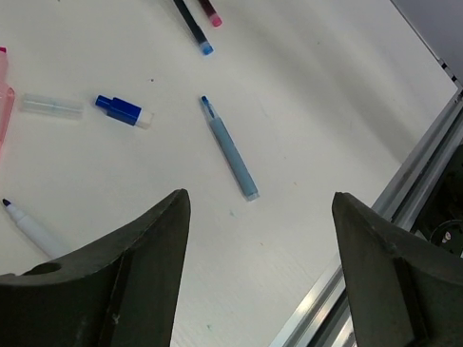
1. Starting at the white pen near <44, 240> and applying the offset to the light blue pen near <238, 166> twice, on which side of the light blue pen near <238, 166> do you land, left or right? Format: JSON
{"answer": "right"}
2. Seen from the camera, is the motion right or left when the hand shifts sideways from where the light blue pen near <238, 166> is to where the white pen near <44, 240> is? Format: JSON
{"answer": "left"}
